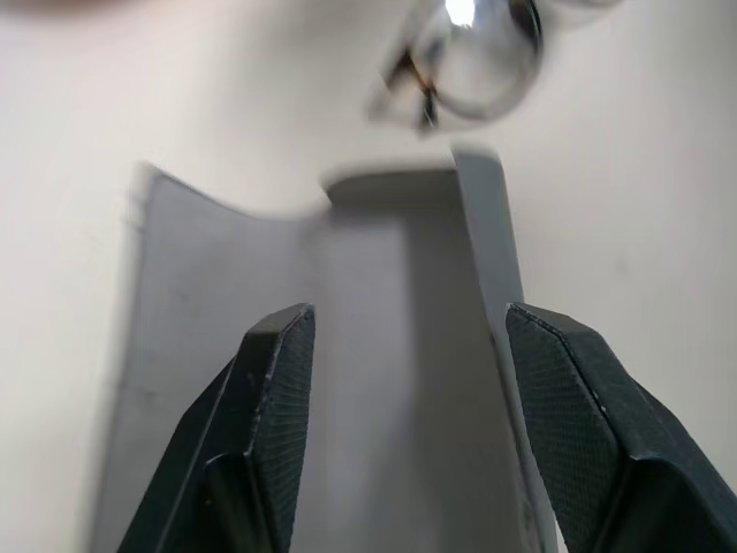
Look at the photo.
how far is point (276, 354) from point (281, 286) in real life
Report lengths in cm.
8.5

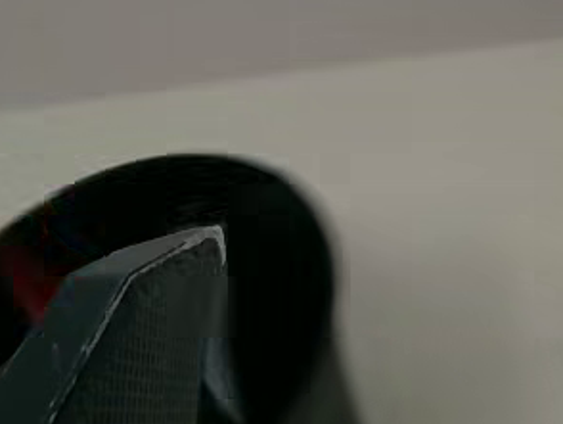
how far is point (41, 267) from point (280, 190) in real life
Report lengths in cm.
5.5

